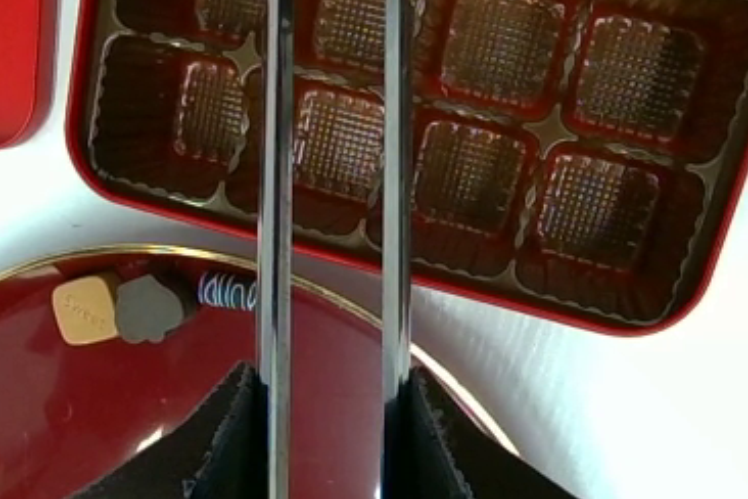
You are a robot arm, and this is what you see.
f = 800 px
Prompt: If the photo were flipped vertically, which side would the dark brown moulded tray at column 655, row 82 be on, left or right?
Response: right

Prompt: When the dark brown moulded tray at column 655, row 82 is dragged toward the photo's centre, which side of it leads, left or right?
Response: left

